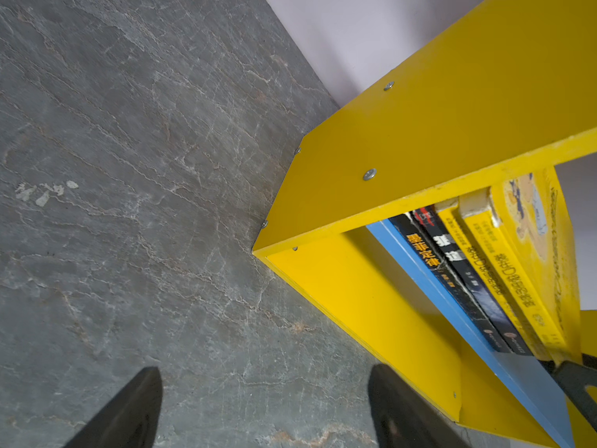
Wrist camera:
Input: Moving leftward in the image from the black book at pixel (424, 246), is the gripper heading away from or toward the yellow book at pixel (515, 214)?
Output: Away from.
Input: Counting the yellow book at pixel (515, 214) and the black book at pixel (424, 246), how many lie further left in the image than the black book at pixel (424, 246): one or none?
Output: None.
